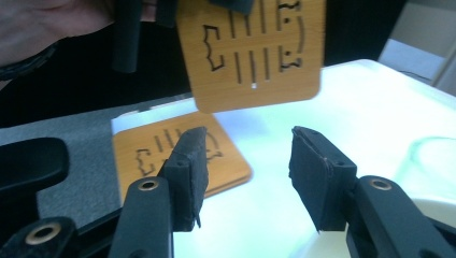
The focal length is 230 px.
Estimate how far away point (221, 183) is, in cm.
25.2
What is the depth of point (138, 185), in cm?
7.0
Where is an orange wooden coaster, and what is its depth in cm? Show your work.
Pixel: (254, 53)
Opposite edges: (184, 56), (322, 56)
Size in the image = 322 - 184 = 138 px
Real size: about 14.1 cm
Distance from the camera = focal length * real size / size in the image = 230 * 14.1 / 138 = 23.5 cm
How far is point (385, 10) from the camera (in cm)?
116.6
